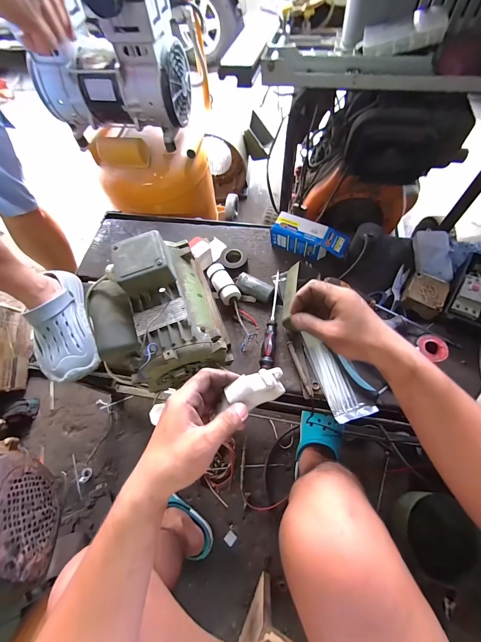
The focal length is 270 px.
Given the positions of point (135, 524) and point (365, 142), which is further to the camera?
point (365, 142)

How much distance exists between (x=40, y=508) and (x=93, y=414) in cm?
46.8

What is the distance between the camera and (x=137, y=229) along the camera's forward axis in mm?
724

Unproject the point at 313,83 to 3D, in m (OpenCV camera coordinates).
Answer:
(0.135, -0.439, 0.507)

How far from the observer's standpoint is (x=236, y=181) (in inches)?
48.06

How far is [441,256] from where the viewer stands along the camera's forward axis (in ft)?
1.94

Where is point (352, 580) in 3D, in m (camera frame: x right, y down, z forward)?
(0.107, 0.247, 0.262)

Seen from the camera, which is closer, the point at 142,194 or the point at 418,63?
the point at 418,63

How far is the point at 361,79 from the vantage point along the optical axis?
0.48m

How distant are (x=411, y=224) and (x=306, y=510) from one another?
1191mm

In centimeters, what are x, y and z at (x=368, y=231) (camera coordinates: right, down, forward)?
(24.5, -17.1, 52.6)

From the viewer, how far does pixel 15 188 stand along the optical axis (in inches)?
25.10

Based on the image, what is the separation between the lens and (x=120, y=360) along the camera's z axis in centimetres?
43.4

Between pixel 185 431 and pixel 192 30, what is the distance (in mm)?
853

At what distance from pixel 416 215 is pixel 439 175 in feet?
0.52

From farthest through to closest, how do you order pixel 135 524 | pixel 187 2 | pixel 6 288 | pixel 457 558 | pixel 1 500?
pixel 457 558
pixel 187 2
pixel 6 288
pixel 1 500
pixel 135 524

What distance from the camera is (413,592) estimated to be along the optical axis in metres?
0.28

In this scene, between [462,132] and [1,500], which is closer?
[1,500]

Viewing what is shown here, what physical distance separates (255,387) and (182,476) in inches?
4.50

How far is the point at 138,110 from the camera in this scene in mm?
605

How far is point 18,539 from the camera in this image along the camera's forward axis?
39.5 centimetres

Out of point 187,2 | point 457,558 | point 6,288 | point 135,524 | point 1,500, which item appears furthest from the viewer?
point 457,558

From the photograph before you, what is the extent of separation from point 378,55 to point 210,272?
496 millimetres
